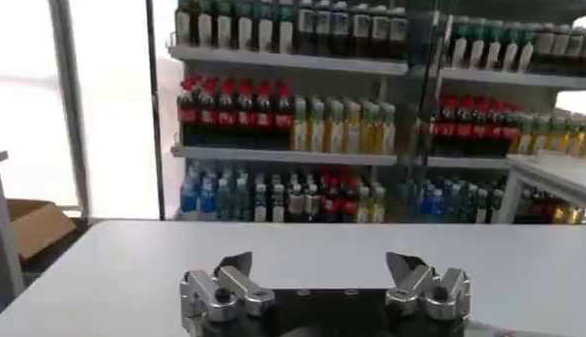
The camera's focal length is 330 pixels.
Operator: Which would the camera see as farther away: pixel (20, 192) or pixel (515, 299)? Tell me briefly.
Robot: Between pixel (515, 299) and pixel (20, 192), the one that lies farther from the camera is pixel (20, 192).
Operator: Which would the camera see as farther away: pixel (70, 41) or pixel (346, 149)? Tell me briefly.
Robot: Between pixel (346, 149) and pixel (70, 41), the one that lies farther from the camera is pixel (70, 41).
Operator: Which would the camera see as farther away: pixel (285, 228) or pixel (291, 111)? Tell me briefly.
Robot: Between pixel (291, 111) and pixel (285, 228), the one that lies farther from the camera is pixel (291, 111).
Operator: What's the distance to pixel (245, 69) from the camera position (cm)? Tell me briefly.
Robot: From the lens, pixel (245, 69) is about 149 cm away.
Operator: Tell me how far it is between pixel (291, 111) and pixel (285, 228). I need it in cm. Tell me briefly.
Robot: The straight-line distance between pixel (291, 111) and pixel (285, 228) is 79 cm.
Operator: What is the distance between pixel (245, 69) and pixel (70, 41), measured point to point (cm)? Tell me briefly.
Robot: In the real scene, pixel (245, 69) and pixel (70, 41) are separated by 92 cm, point to point.
